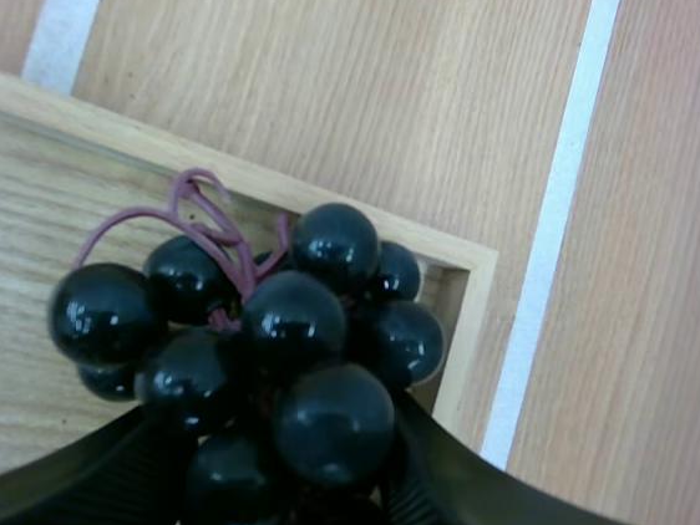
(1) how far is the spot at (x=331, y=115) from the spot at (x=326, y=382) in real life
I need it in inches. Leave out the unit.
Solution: 3.7
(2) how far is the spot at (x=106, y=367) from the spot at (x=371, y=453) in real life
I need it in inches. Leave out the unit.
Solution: 2.1
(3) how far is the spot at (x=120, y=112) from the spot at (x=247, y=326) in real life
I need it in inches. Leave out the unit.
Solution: 3.2
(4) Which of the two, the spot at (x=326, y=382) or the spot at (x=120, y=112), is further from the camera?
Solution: spot at (x=120, y=112)
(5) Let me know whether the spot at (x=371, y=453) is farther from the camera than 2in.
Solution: Yes.
